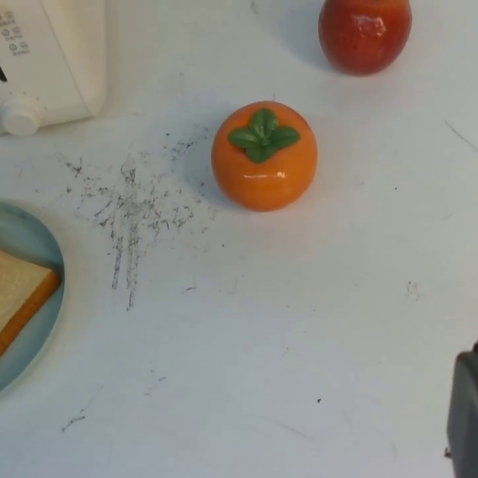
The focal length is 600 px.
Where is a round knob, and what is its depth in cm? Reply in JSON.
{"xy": [20, 111], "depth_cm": 48.5}
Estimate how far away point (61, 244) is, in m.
0.483
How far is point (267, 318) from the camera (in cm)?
43.3
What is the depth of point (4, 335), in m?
0.429
